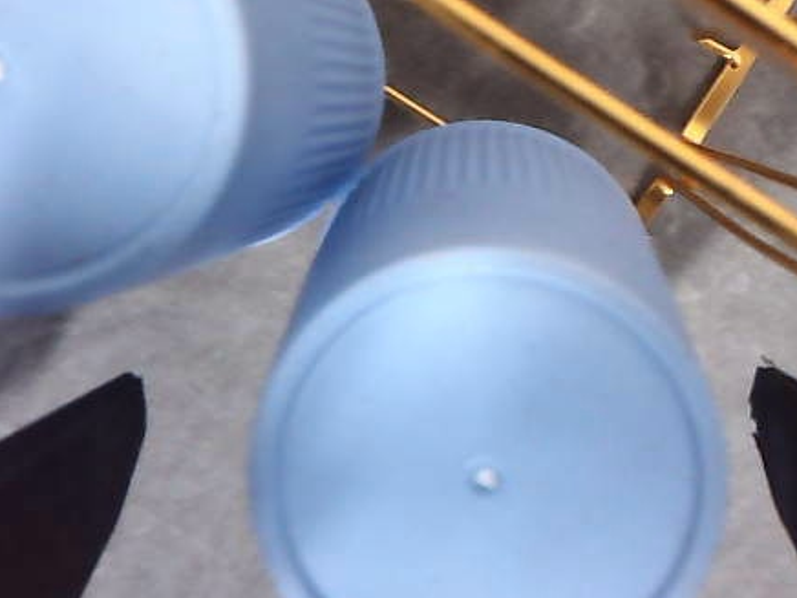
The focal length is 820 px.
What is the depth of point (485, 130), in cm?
14.7
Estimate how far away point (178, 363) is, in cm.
24.9
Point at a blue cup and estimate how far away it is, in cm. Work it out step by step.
Pixel: (488, 463)
Edge pixels: (269, 382), (704, 382)
Apparent size = 704 − 269 = 435 px
Actual size ≈ 5.0 cm
Distance = focal length × actual size ÷ apparent size = 820 × 5.0 ÷ 435 = 9.4 cm
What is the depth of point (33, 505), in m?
0.095
